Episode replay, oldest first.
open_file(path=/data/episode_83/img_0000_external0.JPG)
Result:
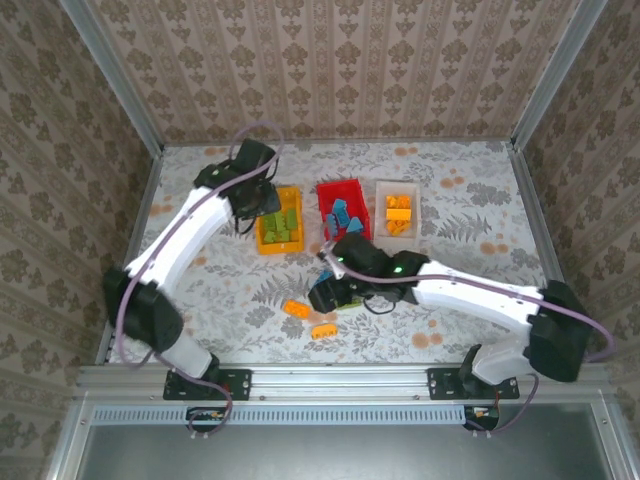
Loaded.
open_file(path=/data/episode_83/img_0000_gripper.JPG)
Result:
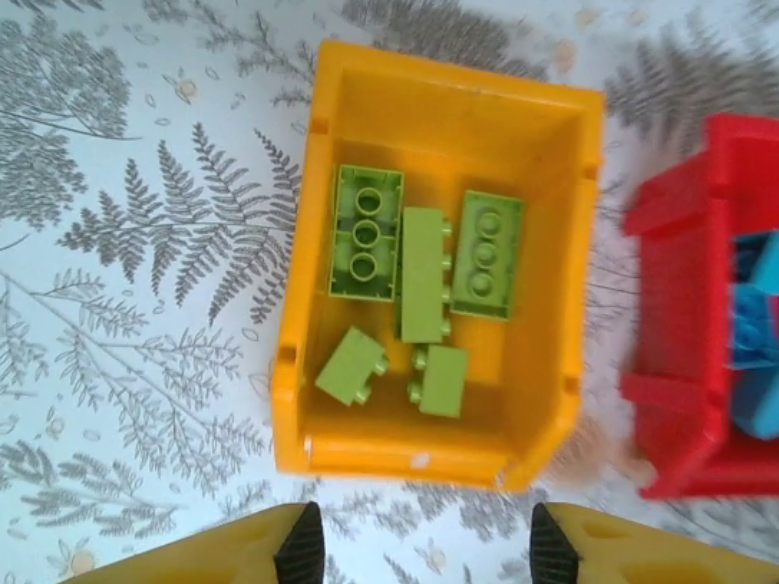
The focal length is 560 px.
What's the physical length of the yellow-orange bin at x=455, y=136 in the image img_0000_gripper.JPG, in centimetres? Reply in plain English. 18.0 cm or so.
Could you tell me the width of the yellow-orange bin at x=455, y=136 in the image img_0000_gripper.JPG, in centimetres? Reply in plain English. About 11.8 cm, judging by the image.
